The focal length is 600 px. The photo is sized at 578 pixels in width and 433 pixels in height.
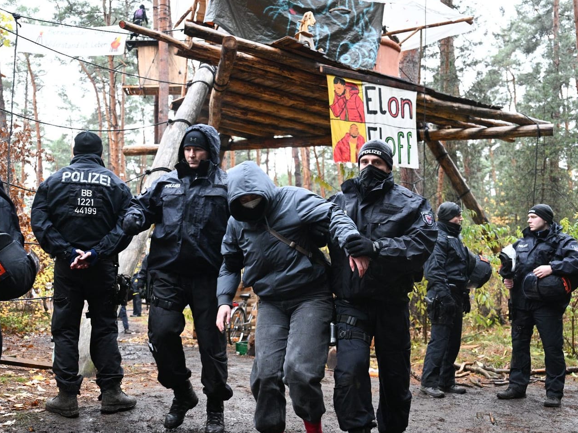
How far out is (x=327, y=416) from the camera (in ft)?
17.3

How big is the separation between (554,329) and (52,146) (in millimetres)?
44166

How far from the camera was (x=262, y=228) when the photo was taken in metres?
3.73

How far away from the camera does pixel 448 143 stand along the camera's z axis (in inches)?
762

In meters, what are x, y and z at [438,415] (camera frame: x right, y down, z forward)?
(1.40, 1.86, 5.62)

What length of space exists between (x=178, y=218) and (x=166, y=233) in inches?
5.4

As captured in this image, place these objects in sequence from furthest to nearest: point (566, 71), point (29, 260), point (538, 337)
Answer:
point (566, 71) → point (538, 337) → point (29, 260)

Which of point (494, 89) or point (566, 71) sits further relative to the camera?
point (494, 89)

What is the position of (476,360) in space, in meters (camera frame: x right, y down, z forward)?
(2.81, 2.15, 8.98)

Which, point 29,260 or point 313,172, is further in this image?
point 313,172

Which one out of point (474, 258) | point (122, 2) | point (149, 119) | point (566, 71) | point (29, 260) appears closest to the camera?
point (29, 260)

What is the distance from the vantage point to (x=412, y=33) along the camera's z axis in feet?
37.0

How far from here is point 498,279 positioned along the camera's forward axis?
11938 mm

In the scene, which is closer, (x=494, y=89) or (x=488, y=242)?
(x=488, y=242)

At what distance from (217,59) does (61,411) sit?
445 centimetres

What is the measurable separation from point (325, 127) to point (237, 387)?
17.4 feet

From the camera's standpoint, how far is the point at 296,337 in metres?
3.52

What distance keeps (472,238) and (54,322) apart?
694cm

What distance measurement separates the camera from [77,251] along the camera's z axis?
13.7 feet

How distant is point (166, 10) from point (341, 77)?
1059 centimetres

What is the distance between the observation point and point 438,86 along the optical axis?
17263 mm

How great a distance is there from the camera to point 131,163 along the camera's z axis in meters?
42.9

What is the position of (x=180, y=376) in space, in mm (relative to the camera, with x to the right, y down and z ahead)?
(-773, 1143, 4266)
